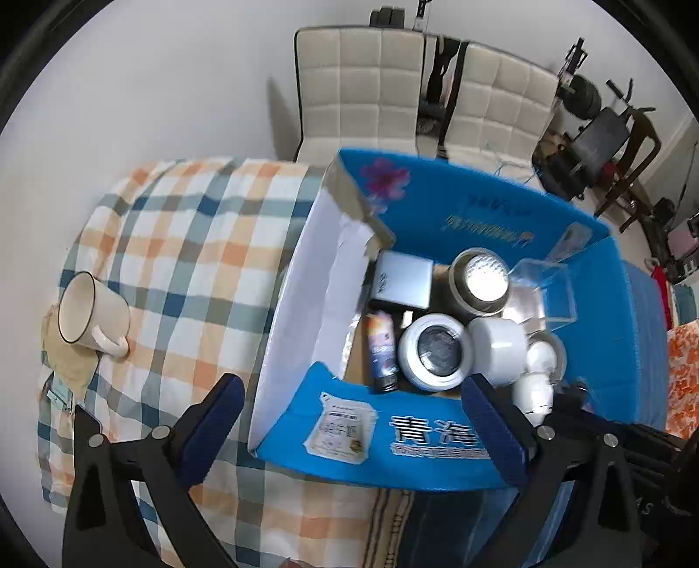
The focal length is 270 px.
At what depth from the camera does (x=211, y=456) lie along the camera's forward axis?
0.074 metres

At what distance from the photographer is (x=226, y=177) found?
338 mm

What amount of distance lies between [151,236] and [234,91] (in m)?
0.595

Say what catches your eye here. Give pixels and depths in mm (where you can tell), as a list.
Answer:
- grey case [403,278]: 252 mm
- clear plastic box [546,289]
- metal tin [481,278]: 232 mm
- dark chair [612,131]
- white mug [89,314]
- checked cloth [183,245]: 296 mm

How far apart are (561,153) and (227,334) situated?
191.0 cm

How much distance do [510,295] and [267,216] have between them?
0.293 m

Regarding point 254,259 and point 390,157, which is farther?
point 254,259

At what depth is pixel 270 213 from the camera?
31.6 cm

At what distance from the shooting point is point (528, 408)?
0.185m

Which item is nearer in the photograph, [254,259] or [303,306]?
[303,306]

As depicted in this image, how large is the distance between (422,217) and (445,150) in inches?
29.80

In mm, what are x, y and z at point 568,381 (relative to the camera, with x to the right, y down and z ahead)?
(244, 95, 216)

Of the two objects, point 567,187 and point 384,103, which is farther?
point 567,187

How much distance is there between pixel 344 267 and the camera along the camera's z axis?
25.5cm

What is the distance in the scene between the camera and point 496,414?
0.076 m

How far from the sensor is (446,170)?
0.214 meters

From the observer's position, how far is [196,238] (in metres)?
0.301

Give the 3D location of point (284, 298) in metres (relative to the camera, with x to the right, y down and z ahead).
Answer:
(-0.043, 0.001, 0.167)
